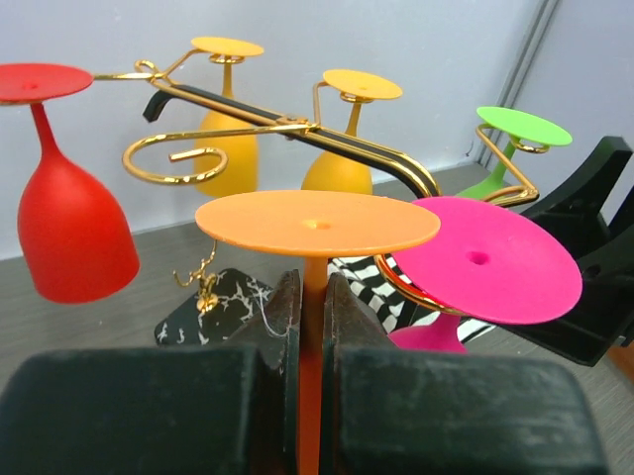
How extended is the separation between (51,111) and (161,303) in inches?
10.61

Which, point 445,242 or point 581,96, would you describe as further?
point 581,96

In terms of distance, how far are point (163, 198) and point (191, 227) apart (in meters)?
0.061

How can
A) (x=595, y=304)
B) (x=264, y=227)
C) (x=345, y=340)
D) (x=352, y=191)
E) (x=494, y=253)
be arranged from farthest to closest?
(x=352, y=191)
(x=595, y=304)
(x=494, y=253)
(x=264, y=227)
(x=345, y=340)

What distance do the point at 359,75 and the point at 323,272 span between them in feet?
1.025

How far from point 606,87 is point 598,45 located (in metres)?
0.079

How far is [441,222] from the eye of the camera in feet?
0.549

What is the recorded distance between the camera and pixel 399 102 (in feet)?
2.410

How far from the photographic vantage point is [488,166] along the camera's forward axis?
962mm

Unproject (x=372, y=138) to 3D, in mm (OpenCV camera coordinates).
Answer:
(108, -196, 751)

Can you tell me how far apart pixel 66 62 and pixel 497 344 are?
62.9 cm

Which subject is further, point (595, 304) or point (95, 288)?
point (95, 288)

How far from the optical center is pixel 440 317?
0.180 m

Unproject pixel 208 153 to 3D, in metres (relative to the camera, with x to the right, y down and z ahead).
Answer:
(-0.061, -0.048, 0.218)

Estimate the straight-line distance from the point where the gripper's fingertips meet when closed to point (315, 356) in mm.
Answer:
38

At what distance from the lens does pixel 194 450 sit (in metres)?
0.029

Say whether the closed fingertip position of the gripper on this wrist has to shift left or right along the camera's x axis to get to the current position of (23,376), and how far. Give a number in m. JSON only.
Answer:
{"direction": "left", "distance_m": 0.023}

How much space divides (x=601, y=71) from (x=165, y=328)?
33.83 inches

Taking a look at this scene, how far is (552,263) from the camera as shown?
0.151 m

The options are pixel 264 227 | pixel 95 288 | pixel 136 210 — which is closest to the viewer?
pixel 264 227

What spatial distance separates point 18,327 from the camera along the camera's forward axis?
440 mm

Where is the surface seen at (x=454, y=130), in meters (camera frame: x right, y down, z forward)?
(0.305, -0.243, 0.861)

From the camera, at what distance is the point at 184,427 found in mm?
30

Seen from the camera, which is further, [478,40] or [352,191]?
[478,40]

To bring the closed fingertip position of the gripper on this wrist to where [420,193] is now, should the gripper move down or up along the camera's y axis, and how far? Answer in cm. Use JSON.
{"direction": "up", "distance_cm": 4.6}

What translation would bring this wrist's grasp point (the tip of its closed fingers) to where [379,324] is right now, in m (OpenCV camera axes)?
(0.083, 0.093, 0.353)

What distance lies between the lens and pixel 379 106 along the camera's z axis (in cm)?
71.4
